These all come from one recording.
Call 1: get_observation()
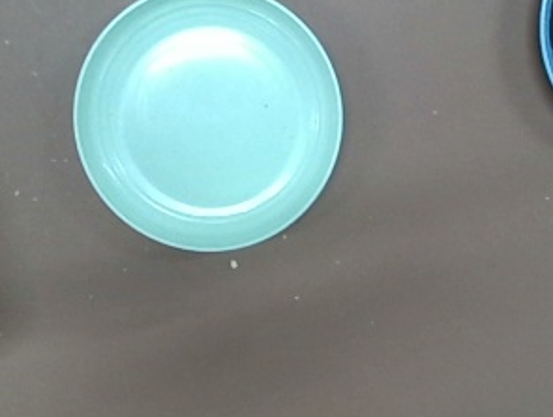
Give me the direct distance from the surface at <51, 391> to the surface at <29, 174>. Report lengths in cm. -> 18.0 centimeters
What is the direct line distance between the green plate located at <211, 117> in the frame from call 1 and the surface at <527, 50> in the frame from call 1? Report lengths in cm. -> 25.3 centimeters
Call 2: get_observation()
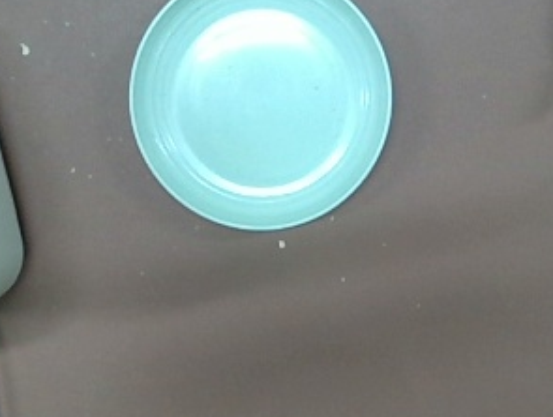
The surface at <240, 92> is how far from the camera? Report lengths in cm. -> 56.5 centimeters
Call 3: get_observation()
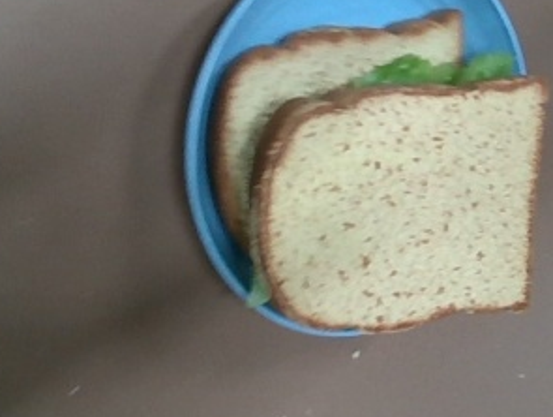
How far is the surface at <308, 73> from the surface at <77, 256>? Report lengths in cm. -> 13.4 centimeters
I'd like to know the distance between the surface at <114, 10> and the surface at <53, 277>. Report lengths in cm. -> 12.0 centimeters
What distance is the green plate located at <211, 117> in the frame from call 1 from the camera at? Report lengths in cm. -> 55.5 centimeters
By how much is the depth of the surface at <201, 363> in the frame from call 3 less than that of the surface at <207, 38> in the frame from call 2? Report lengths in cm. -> 18.6 centimeters
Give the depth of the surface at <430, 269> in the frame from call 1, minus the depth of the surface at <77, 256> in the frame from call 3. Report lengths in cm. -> 26.7 centimeters
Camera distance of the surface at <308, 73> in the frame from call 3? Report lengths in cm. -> 33.8 centimeters
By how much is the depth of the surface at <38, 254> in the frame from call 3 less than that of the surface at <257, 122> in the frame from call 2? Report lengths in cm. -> 25.1 centimeters
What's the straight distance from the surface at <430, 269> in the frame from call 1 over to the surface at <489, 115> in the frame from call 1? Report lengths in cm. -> 13.2 centimeters
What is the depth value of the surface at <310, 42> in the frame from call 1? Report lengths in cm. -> 53.2 centimeters
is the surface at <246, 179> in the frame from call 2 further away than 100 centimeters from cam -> no
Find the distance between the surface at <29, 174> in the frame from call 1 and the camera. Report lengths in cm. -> 56.1 centimeters
